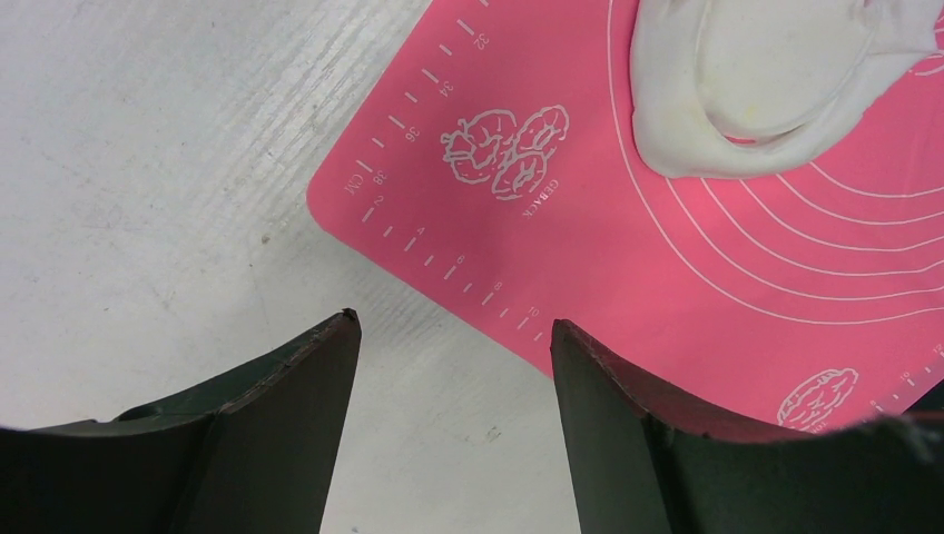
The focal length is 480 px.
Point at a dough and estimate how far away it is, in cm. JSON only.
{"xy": [674, 139], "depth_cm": 16.9}
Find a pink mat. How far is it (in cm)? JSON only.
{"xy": [623, 245], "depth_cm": 19.1}
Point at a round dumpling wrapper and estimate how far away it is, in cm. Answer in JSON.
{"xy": [779, 61], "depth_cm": 16.0}
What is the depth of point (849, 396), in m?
0.234
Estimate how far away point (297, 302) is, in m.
0.185
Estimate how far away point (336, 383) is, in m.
0.129
